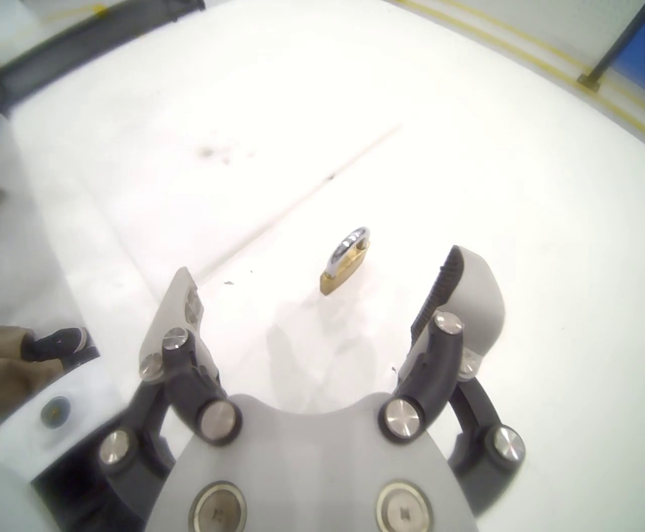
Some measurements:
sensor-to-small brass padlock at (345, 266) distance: 180 millimetres
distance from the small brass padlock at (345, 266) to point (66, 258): 250 millimetres
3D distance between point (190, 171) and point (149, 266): 104 millimetres
